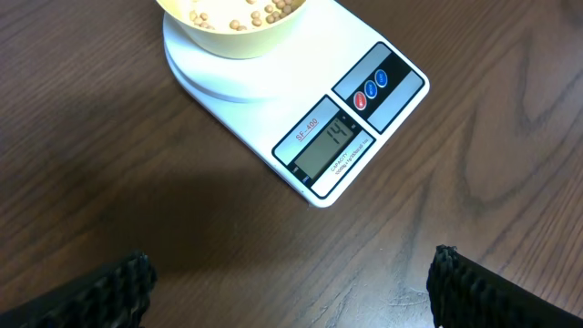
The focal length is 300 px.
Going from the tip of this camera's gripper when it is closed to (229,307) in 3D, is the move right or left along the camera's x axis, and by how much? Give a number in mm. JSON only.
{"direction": "left", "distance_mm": 46}

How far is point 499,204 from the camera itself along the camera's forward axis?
0.243m

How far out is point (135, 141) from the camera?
0.806 feet

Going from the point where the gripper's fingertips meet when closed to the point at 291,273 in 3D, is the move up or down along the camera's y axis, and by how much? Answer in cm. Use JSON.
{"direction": "down", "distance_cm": 4.9}

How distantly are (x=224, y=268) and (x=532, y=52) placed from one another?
0.349m

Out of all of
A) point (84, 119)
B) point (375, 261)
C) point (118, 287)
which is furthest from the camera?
point (84, 119)

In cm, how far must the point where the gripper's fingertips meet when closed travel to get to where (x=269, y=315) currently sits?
14.1

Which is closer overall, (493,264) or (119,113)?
(493,264)

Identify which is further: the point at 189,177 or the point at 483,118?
the point at 483,118

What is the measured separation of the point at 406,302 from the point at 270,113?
0.177 metres

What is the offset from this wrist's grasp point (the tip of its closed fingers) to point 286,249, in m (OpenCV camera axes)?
(-0.005, 0.031, 0.131)

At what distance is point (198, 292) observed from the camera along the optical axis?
0.708ft

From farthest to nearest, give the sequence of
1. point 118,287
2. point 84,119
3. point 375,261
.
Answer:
point 84,119 → point 375,261 → point 118,287

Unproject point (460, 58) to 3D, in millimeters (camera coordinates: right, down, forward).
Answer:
(160, -101, 282)

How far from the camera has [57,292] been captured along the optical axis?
0.065 m

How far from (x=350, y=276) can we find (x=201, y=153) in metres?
0.153

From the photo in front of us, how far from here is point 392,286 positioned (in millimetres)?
222

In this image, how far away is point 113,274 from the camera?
0.079 m

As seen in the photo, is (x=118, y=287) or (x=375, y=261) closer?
(x=118, y=287)

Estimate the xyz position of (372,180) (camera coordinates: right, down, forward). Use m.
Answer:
(0.065, 0.014, 0.244)

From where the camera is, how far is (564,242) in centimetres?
23.7

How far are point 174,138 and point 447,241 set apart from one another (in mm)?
238

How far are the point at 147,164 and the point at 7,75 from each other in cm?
15.5

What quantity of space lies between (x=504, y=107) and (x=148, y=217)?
1.057ft

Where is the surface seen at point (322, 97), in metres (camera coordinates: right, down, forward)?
(0.024, -0.055, 0.240)

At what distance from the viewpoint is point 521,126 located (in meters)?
0.265

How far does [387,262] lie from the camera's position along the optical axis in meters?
0.227
